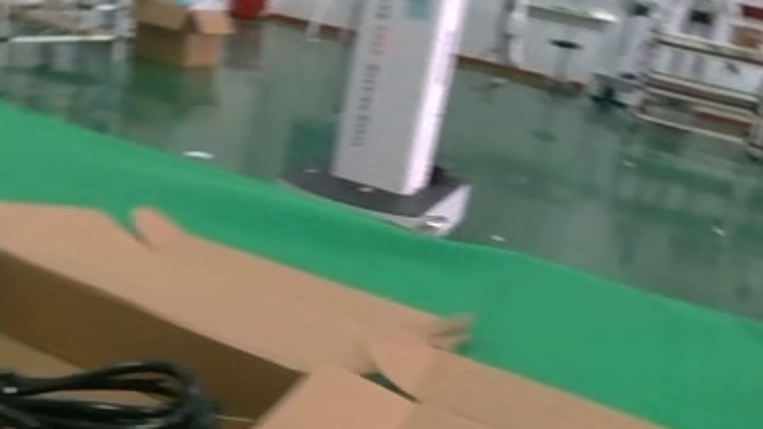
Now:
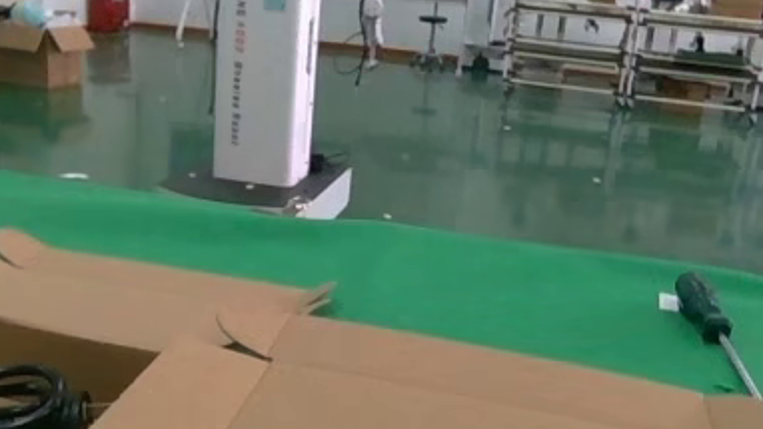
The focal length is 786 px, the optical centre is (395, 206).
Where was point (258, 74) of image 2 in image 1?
[389, 80]
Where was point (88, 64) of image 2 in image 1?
[224, 48]
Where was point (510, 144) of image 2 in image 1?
[628, 181]
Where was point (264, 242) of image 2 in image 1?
[397, 258]
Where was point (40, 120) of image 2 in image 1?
[172, 97]
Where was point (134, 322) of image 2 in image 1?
[270, 330]
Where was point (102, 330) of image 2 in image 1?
[239, 335]
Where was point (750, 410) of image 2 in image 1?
out of view
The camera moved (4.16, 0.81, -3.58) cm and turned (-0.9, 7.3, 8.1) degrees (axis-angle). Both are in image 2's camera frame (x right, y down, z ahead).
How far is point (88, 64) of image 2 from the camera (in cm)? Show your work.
In image 1: (224, 48)
Lens distortion: small
Without the rotation = (224, 48) rotated by (0.9, -7.3, -8.1) degrees = (92, 63)
Disparity in x = 92 − 88 = 4 px, too small to triangulate
Depth by eye ≈ 573.8 cm
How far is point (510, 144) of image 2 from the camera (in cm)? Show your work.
In image 1: (628, 181)
Lens distortion: small
Without the rotation = (628, 181) rotated by (0.9, -7.3, -8.1) degrees = (516, 145)
Disparity in x = 516 − 510 = 6 px, too small to triangulate
Depth by eye ≈ 458.3 cm
